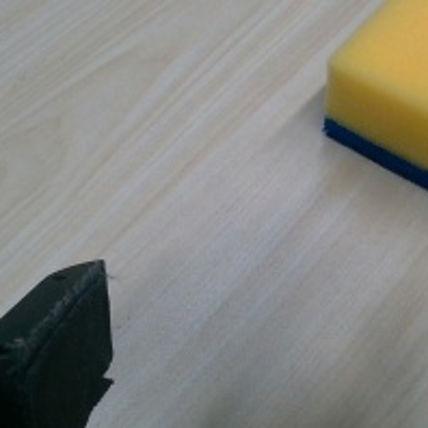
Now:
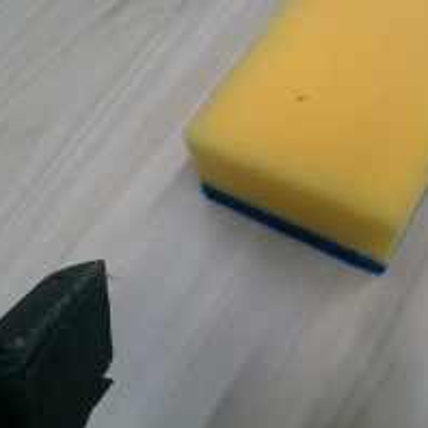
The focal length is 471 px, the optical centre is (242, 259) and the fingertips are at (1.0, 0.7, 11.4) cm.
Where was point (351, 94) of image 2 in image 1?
out of view
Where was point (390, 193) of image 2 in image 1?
out of view
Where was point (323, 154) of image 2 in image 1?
out of view
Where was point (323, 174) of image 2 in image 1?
out of view
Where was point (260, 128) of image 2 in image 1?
[405, 63]
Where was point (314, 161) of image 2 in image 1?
out of view
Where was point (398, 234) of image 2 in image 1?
out of view
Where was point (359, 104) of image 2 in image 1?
out of view
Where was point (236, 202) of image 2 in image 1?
[360, 139]
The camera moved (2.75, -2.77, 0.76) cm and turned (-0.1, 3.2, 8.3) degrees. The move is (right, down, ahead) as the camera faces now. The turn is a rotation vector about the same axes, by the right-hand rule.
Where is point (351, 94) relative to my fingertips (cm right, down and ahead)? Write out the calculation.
In image 1: out of view, so can't triangulate
Estimated depth: about 13.9 cm
Right of the camera = (x - centre x) * depth / focal length = (351 - 242) * 13.9 / 471 = 3.2 cm
Down from the camera = (y - centre y) * depth / focal length = (94 - 259) * 13.9 / 471 = -4.9 cm
From the fingertips = (right, down, depth) - fingertips = (3.2, -4.9, 13.9) - (1.0, 0.7, 11.4) = (2.2, -5.6, 2.5) cm
Between the fingers? no
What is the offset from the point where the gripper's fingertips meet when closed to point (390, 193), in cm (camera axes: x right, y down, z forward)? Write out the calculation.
In image 1: out of view, so can't triangulate
Estimated depth: about 12.5 cm
Right of the camera = (x - centre x) * depth / focal length = (390 - 242) * 12.5 / 471 = 3.9 cm
Down from the camera = (y - centre y) * depth / focal length = (193 - 259) * 12.5 / 471 = -1.8 cm
From the fingertips = (right, down, depth) - fingertips = (3.9, -1.8, 12.5) - (1.0, 0.7, 11.4) = (2.9, -2.5, 1.1) cm
Between the fingers? no
